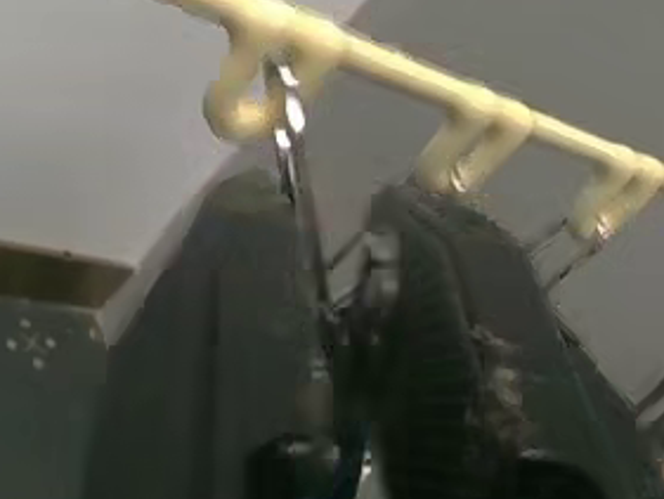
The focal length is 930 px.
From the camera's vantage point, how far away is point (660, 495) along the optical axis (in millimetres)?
71

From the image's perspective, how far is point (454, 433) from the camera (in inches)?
2.75

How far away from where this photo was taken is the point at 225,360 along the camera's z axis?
6.8 cm

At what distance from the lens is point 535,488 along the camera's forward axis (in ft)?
0.220

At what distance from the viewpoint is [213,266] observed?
0.252 ft

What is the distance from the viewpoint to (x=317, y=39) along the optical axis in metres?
0.114

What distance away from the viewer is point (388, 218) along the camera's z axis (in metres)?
0.092

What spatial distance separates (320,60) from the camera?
11.4 cm

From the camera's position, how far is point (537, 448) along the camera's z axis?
67 millimetres
